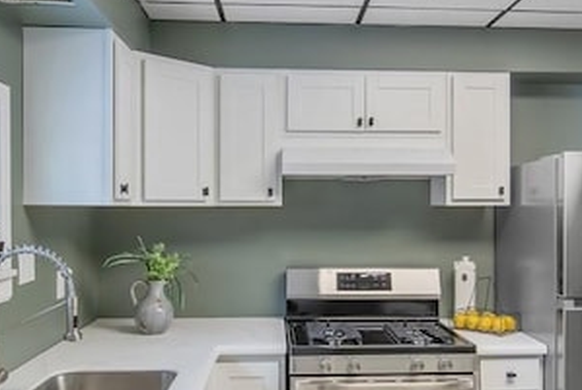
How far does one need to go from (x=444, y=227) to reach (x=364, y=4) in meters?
1.18

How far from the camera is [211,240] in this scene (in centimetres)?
316

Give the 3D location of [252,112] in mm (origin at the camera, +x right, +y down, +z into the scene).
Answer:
(-173, -376, 2880)

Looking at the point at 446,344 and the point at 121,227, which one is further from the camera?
the point at 121,227

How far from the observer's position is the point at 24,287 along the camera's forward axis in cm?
224

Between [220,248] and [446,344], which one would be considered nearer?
[446,344]

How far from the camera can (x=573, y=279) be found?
244 centimetres

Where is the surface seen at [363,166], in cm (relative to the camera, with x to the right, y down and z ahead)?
(32, -12, 274)

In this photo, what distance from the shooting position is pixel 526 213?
279cm

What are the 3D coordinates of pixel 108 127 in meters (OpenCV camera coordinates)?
(-0.67, -0.24, 2.33)

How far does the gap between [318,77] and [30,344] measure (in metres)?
1.63

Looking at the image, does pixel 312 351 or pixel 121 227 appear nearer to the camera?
pixel 312 351

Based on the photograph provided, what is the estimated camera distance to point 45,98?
7.60 feet

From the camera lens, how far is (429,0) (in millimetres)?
2613

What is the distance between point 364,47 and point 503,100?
0.70 meters

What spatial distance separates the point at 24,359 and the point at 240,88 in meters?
1.44

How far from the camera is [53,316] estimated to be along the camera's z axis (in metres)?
2.52

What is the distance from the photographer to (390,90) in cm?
288

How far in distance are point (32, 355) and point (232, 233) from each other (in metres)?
1.16

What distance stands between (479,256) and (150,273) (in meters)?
1.64

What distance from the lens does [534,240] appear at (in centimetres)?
270
